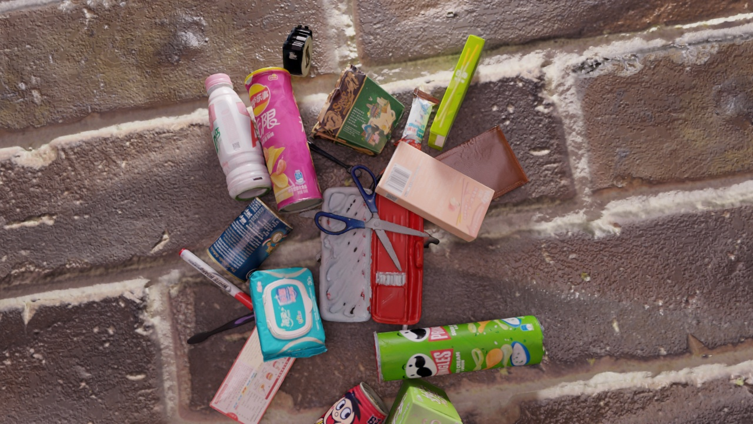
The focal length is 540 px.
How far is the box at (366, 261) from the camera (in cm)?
80.0
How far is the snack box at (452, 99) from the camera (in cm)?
80.8
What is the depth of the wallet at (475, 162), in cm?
82.2
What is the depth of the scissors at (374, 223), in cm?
83.0
